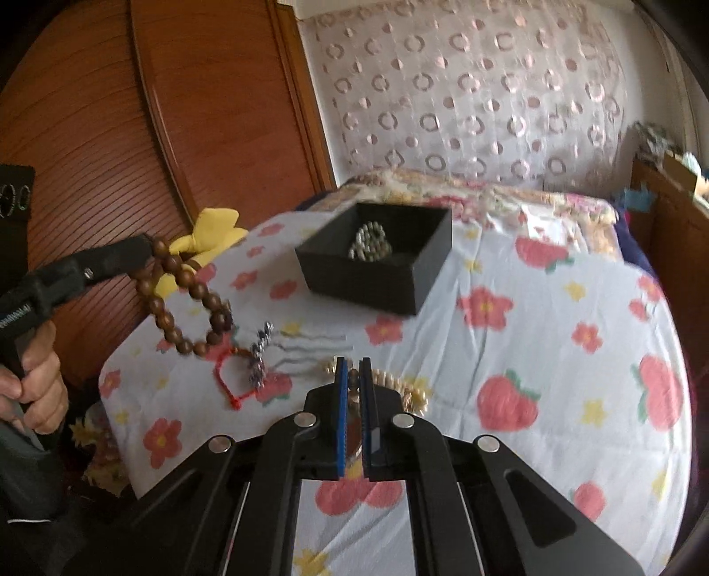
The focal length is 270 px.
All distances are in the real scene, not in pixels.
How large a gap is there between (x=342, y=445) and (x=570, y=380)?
0.194 m

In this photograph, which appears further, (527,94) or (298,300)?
(527,94)

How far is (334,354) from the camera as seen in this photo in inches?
9.13

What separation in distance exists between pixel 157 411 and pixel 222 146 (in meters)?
0.951

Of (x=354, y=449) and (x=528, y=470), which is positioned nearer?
(x=528, y=470)

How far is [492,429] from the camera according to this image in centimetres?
15.2

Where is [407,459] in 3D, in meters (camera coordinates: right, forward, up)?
(0.015, 0.067, -0.046)

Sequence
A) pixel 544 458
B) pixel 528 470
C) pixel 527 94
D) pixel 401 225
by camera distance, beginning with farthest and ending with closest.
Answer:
pixel 527 94, pixel 401 225, pixel 544 458, pixel 528 470

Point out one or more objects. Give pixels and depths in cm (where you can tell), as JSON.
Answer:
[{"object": "black box", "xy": [376, 262], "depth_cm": 22.1}, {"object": "wooden bead bracelet", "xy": [186, 301]}, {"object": "flowered bedsheet", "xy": [553, 355], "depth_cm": 17.9}]

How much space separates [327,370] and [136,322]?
32.61 inches

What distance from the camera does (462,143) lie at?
161.4 cm

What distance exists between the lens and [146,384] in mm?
239

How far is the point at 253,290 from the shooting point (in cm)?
33.4

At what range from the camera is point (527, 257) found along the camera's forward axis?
27.6 cm

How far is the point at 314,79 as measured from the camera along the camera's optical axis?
1.697 meters

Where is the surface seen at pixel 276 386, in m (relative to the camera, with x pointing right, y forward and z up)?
(-0.065, 0.216, -0.074)

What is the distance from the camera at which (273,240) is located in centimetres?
43.8

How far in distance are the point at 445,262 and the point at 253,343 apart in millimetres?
222
